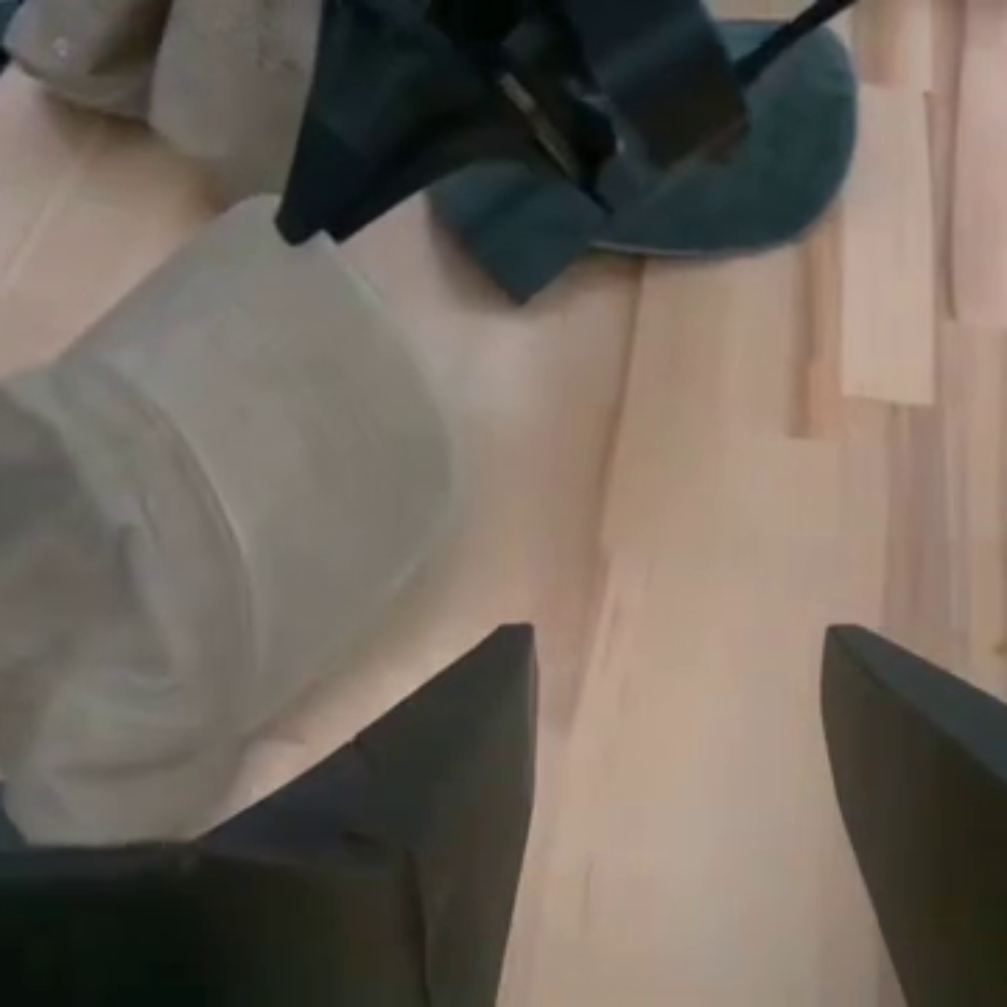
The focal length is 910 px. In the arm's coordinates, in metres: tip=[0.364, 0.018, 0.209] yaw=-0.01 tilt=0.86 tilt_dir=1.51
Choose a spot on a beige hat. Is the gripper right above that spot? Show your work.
Beige hat: pixel (121, 541)
Going straight down, the gripper lands at: (598, 877)
Error right in the image ≈ -0.141 m
Error up in the image ≈ 0.079 m
Image right, in the arm's axes = (cos(yaw), sin(yaw)) = (cos(-0.01), sin(-0.01)) = (1.000, -0.010)
Image up, in the arm's axes = (-sin(yaw), cos(yaw)) = (0.010, 1.000)
Move = error right × image right + error up × image up = -0.141 × (1.000, -0.010) + 0.079 × (0.010, 1.000) = (-0.140, 0.080) m
Goal = tip + move = (0.364, 0.018) + (-0.140, 0.080) = (0.224, 0.098) m
Distance to move = √((-0.140)² + 0.080²) = 0.161 m
Lined up (within 0.02 m)? 0.161 ≥ 0.02, so no
